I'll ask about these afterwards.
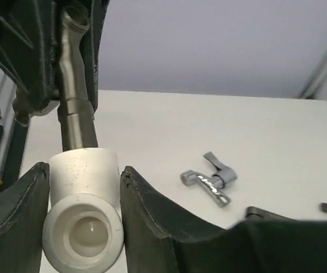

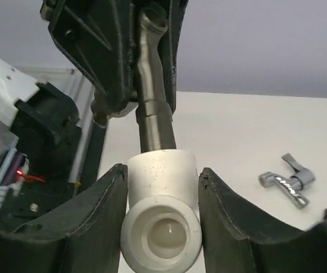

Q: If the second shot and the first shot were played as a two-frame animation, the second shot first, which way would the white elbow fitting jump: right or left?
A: left
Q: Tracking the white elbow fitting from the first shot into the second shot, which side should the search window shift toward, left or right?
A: right
